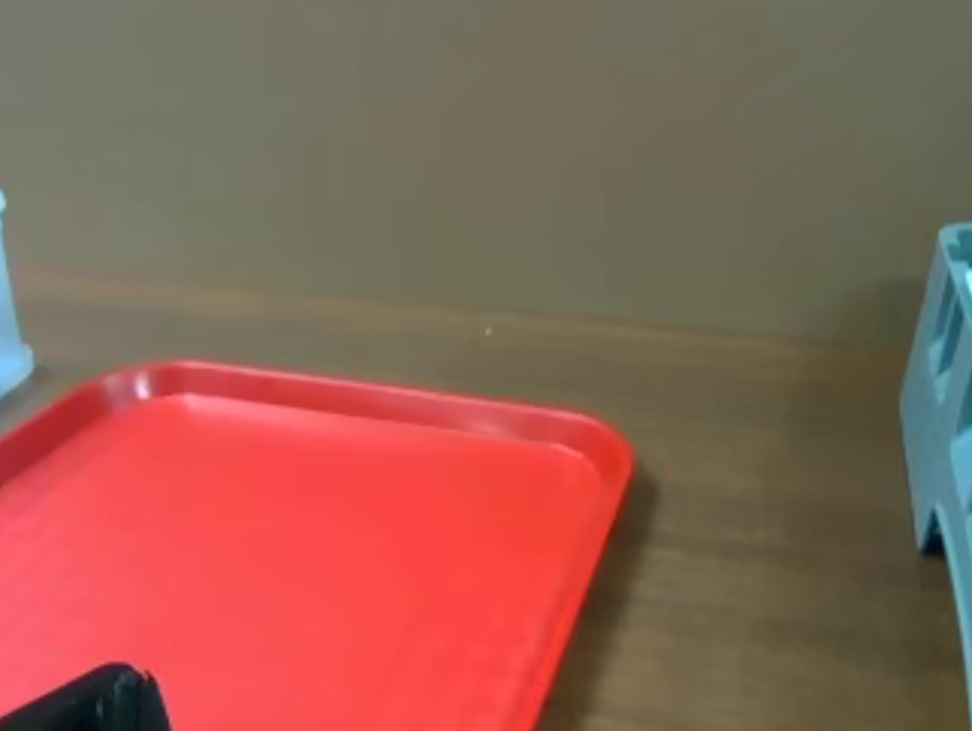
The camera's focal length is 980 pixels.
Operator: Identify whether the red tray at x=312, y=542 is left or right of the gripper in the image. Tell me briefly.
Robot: To bring the tool in line with the red tray at x=312, y=542, nudge it left.
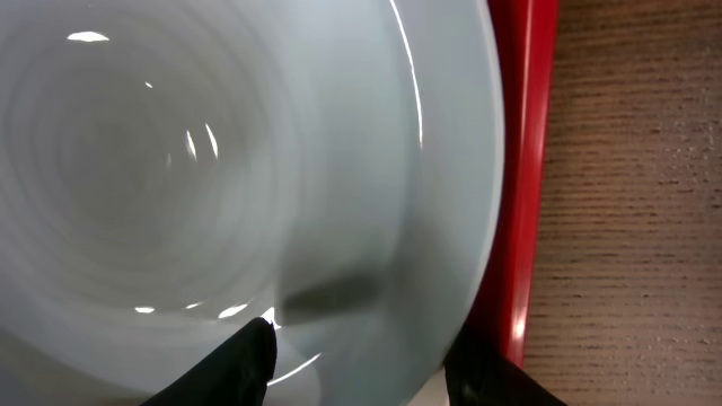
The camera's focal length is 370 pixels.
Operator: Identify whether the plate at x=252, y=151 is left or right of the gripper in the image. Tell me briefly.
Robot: To bring the tool in line with the plate at x=252, y=151, nudge it left.
